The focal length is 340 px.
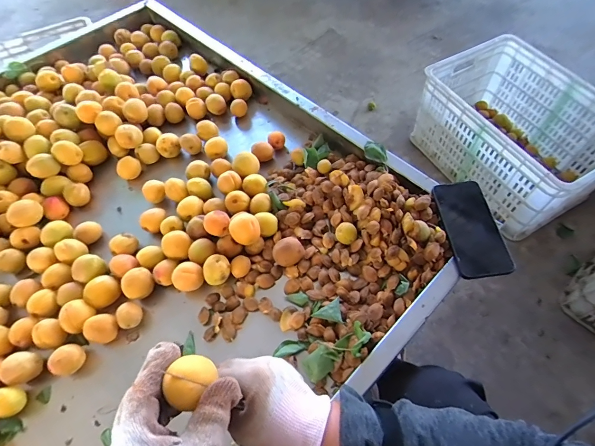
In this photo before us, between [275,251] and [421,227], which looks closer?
[421,227]

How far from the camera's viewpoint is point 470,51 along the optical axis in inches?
41.51

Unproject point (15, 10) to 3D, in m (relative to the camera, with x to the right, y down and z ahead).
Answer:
(-1.491, -1.132, 1.937)

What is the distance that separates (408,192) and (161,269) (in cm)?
41.6

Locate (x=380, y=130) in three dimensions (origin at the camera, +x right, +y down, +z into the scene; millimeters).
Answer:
(335, -371, 1356)

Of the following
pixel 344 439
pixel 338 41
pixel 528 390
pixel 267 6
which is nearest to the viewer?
pixel 344 439

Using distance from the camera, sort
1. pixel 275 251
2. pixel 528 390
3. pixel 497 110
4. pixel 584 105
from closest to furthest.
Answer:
pixel 275 251 < pixel 528 390 < pixel 584 105 < pixel 497 110

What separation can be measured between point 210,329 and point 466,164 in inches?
35.95

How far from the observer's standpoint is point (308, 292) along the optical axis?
1.781 ft

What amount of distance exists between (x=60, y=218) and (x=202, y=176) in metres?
0.265

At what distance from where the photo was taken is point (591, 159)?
1.035 metres

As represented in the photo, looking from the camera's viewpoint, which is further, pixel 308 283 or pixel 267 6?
pixel 267 6

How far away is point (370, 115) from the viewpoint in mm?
1356

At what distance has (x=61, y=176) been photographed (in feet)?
2.233

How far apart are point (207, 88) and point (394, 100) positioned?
0.884 metres

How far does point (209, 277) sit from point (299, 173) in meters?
0.252

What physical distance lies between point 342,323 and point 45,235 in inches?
20.56

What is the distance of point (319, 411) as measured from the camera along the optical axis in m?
0.312

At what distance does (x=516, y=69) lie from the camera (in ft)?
3.704

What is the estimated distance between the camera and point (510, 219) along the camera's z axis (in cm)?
97.5

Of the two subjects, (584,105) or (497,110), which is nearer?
(584,105)

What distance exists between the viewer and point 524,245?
1.043 metres

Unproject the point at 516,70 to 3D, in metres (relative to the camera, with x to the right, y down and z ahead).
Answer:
(0.757, -0.526, 1.137)
